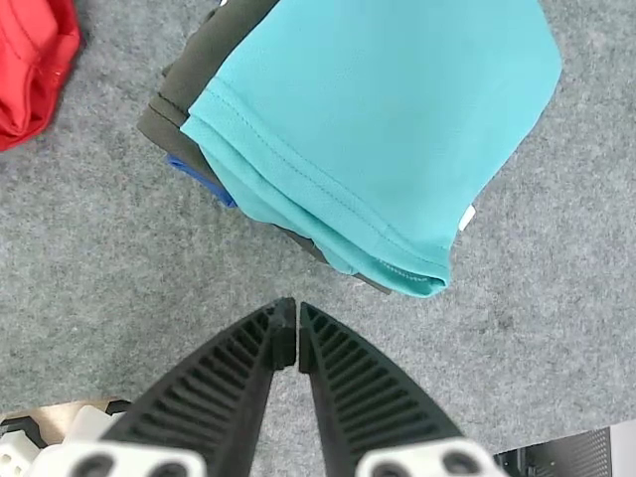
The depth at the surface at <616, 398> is 36.4 cm.
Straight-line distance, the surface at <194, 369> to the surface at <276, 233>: 18.0 cm.
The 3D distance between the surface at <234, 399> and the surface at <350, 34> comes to 15.7 cm.
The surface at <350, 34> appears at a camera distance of 19.0 cm.
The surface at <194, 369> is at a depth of 10.0 cm.
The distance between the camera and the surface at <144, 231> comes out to 25.6 cm.
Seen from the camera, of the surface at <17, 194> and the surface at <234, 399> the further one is the surface at <17, 194>.
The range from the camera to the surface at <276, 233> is 27.6 cm.
